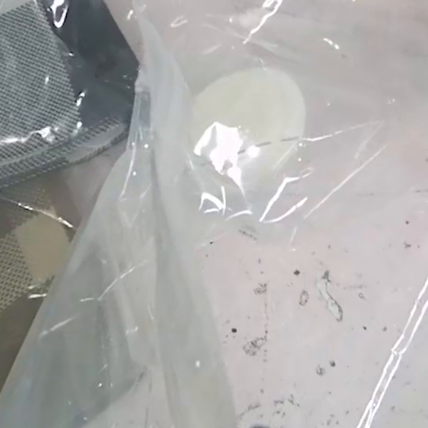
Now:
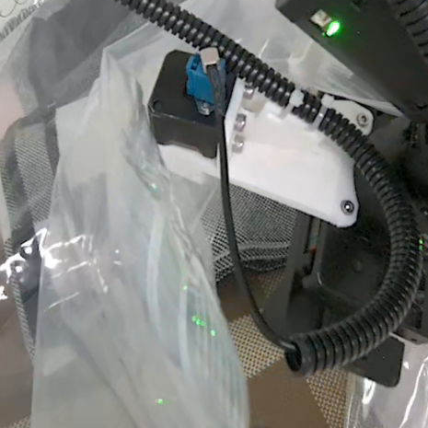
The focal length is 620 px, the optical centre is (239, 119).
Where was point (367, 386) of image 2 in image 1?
[155, 284]
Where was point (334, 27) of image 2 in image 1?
moved
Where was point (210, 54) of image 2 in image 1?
moved
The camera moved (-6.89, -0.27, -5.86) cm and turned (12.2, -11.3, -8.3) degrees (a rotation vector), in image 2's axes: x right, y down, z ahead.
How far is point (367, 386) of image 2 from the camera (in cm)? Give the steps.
Match in image 1: (155, 284)
Lens distortion: small, but non-square pixels can throw off triangulation
Depth by eye: about 34.3 cm
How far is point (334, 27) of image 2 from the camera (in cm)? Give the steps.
Match in image 1: it moved, so can't triangulate
Depth by eye: about 18.0 cm
